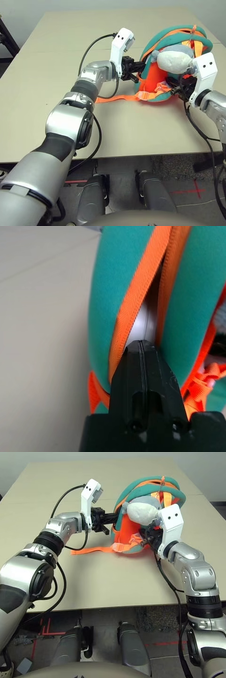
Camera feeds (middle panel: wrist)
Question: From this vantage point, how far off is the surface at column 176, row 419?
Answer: The depth is 6.2 centimetres.

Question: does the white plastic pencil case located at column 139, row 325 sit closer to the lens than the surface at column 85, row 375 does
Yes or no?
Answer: yes

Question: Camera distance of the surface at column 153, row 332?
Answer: Close to 11.2 centimetres.

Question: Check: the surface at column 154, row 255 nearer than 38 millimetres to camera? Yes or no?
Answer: no

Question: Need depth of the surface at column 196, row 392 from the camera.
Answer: Around 16.9 centimetres.

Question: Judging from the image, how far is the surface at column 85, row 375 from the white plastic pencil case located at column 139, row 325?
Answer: It's about 17.3 centimetres.

